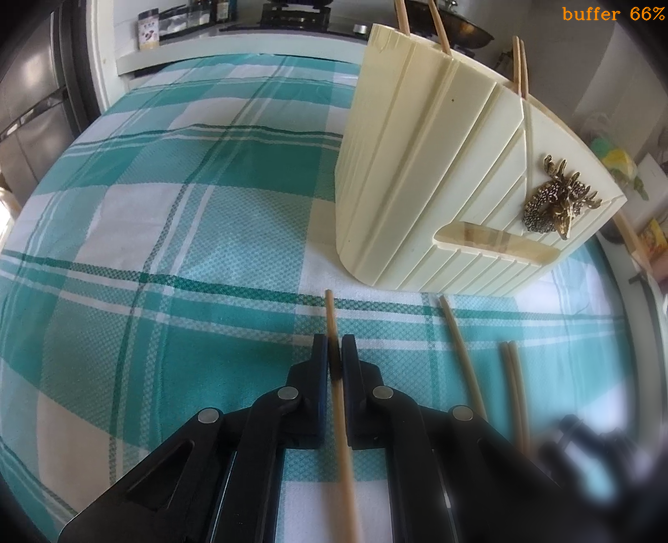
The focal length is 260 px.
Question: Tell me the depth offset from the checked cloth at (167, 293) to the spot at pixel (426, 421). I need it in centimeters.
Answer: -5.6 centimetres

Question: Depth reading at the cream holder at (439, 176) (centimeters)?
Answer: 7.8 centimetres

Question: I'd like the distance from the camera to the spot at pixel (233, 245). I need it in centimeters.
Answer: 14.6 centimetres

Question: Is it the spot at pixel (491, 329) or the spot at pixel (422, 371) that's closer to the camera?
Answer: The spot at pixel (422, 371)

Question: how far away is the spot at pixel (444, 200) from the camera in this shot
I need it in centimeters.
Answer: 8.7 centimetres

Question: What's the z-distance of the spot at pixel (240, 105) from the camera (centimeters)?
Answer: 23.5 centimetres

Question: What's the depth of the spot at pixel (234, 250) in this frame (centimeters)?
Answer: 14.5 centimetres

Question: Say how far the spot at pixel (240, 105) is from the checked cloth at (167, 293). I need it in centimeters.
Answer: 23.4 centimetres

